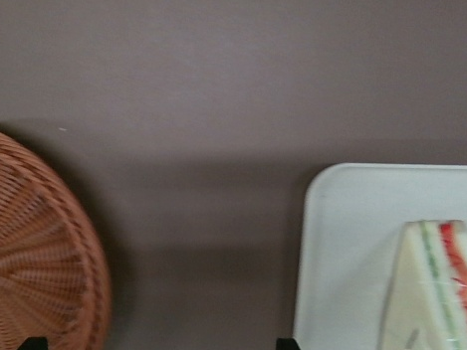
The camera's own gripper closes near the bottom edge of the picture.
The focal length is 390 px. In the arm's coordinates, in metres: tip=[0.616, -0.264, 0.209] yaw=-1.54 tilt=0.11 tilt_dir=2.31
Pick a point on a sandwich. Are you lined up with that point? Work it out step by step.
Sandwich: pixel (440, 308)
Spot straight below the gripper: (198, 223)
Offset right in the image ≈ 0.196 m
Offset up in the image ≈ -0.054 m
Image right, in the arm's axes = (cos(yaw), sin(yaw)) = (cos(-1.54), sin(-1.54)) = (0.031, -1.000)
Image up, in the arm's axes = (-sin(yaw), cos(yaw)) = (1.000, 0.031)
Move = offset right * image right + offset up * image up = 0.196 * (0.031, -1.000) + (-0.054) * (1.000, 0.031) = (-0.048, -0.198) m
Goal = tip + move = (0.616, -0.264) + (-0.048, -0.198) = (0.568, -0.462) m
Distance to move = sqrt((-0.048)^2 + (-0.198)^2) = 0.204 m
Lined up (within 0.02 m)? 0.204 >= 0.02, so no
